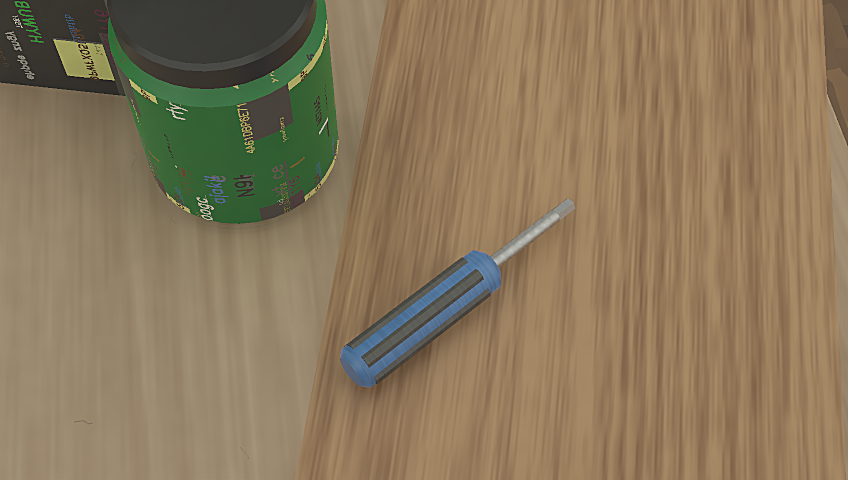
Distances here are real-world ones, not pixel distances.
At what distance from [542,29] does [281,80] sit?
0.184m

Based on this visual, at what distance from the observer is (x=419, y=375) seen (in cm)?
51.8

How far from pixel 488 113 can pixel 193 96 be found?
0.167 metres

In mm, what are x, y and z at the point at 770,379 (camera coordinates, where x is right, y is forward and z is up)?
(148, 518, -60)

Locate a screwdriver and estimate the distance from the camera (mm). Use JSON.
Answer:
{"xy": [436, 307], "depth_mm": 511}

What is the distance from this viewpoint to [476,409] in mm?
511

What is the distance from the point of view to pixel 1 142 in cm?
58.1

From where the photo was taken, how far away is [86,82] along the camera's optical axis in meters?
0.589

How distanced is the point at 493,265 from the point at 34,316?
0.665 feet

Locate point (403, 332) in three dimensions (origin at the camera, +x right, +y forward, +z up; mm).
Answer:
(-9, 505, -39)

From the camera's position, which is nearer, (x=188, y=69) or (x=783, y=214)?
(x=188, y=69)

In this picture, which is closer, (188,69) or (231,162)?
(188,69)

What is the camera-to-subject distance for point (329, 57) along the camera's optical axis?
0.517 meters

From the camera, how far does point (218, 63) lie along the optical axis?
1.516 feet

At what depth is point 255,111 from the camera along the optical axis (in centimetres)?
48.4

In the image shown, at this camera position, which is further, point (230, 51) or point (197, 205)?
point (197, 205)

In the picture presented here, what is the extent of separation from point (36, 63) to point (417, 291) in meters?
0.221

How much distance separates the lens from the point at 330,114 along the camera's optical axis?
0.538 meters
